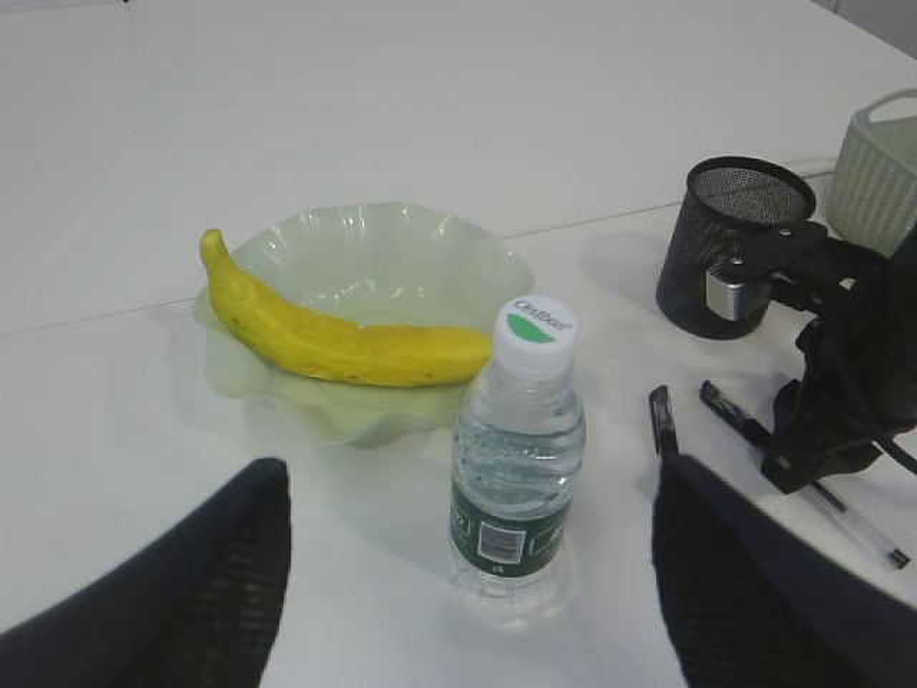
**Suppose the grey-green basket at 874,192 doesn't move. Would the bottle have to travel farther from the camera or closer to the camera to reach it?**
farther

**Tell me the move, in the camera's own directions (left/right, up/down, forward/back), that brings the bottle at 520,426 to where the banana at 310,343 is. A rough figure will do.**
left: 12 centimeters / up: 3 centimeters / forward: 17 centimeters

**I need to know whether the bottle is too wide for fingers that open to 3 centimeters. Is it? Yes or no?**
yes

**In the picture, would the pale green plate at 377,261 be moved right or left to get to the bottle?**
right

